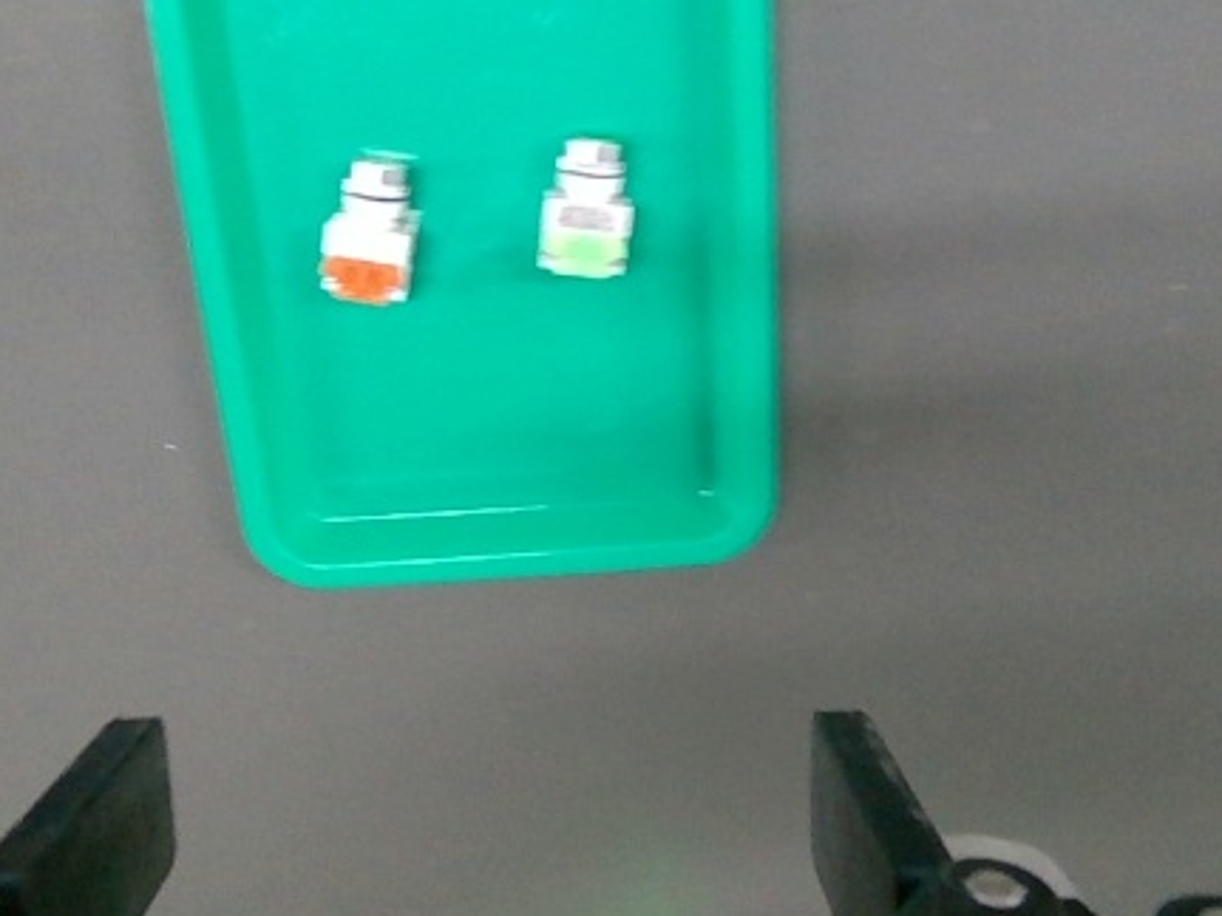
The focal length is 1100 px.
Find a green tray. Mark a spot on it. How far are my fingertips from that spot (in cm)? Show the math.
Where the fingertips would meet: pixel (495, 787), depth ≈ 16.4 cm
Green tray: pixel (452, 18), depth ≈ 49.3 cm
Ahead = object depth − fingertip depth = 49.3 − 16.4 = 32.9 cm
Right of the fingertips ≈ -4.0 cm
Down from the fingertips ≈ -22.1 cm
Straight-line distance = √(ahead² + right² + down²) = √(32.9² + (-4.0)² + (-22.1)²) = 39.8 cm
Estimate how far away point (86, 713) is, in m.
0.617
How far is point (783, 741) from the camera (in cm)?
62.3
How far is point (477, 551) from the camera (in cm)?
55.8
